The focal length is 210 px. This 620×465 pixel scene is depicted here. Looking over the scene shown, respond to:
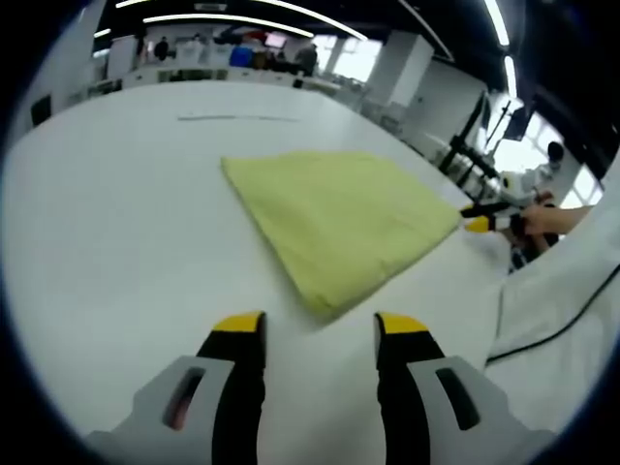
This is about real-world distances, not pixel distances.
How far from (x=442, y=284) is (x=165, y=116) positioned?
0.555m

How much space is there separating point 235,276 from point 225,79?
236.6 centimetres

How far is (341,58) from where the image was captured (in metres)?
5.043

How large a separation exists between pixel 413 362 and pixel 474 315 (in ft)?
0.654

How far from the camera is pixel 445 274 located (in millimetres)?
217

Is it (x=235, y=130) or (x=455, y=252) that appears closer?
(x=455, y=252)

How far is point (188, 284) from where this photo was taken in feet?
0.386

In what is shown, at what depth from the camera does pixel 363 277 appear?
172 millimetres

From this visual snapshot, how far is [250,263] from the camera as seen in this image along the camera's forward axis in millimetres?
149

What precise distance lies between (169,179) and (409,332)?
25.1 cm

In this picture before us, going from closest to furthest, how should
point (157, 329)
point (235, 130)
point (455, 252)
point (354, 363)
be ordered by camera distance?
point (157, 329)
point (354, 363)
point (455, 252)
point (235, 130)

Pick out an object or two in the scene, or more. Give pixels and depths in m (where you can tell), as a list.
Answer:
- white desk (116,242)
- yellow-green garment (339,222): 0.212 m

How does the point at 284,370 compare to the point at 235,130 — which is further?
the point at 235,130

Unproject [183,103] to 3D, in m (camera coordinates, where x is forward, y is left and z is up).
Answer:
(0.370, 0.345, 0.317)

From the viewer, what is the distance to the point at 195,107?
0.362 meters

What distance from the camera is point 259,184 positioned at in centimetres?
21.1

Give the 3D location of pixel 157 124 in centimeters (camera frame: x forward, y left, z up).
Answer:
(26.0, 30.3, 19.3)

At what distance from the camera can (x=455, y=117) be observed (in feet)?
10.932
